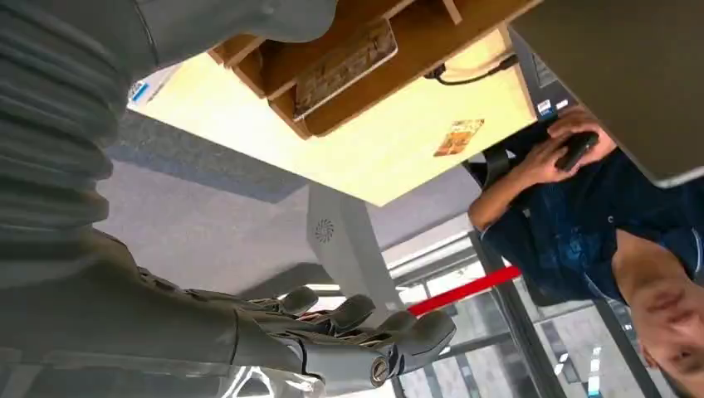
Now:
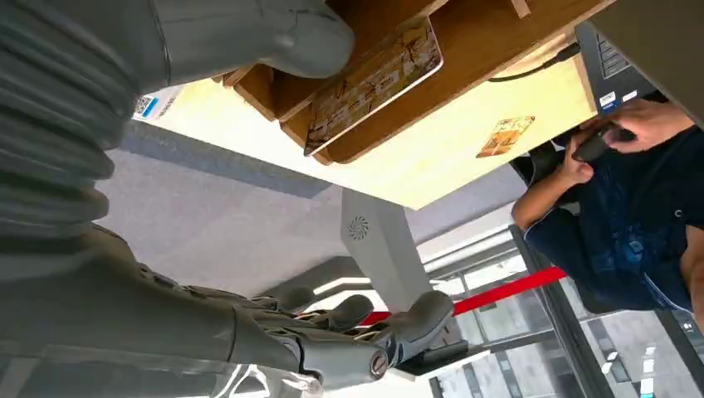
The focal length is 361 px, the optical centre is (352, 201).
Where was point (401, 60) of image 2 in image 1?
[367, 49]
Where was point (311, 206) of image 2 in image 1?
[277, 211]
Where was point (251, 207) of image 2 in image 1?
[215, 212]
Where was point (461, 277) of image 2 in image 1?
[424, 283]
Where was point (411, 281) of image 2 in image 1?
[376, 286]
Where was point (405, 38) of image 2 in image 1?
[370, 34]
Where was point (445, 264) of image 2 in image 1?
[409, 271]
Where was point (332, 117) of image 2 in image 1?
[314, 91]
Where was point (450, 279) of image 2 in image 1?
[414, 285]
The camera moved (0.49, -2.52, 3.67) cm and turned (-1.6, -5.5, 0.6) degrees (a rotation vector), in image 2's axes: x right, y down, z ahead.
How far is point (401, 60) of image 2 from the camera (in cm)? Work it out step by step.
Same point in image 1: (367, 49)
Lens distortion: small
Corrected for the turn = (367, 49) rotated by (1.6, 5.5, -0.6) degrees = (401, 35)
Shift in y = 35 - 60 = -25 px
Pixels from centre = 35 - 201 = -166 px
Depth = (focal length · move down - pixels from centre · move ahead) / shift = (361 · (-2.52) - (-166) · 3.67) / (-25) = (-909.72 - (-609.22)) / (-25) = -300.5 / (-25) = 12.0 cm
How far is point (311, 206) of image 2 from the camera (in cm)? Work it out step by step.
Same point in image 1: (277, 211)
Lens distortion: small
Corrected for the turn = (277, 211) rotated by (1.6, 5.5, -0.6) degrees = (313, 201)
Shift in y = 201 - 206 = -5 px, too small to triangulate
Estimated depth ≈ 213.0 cm
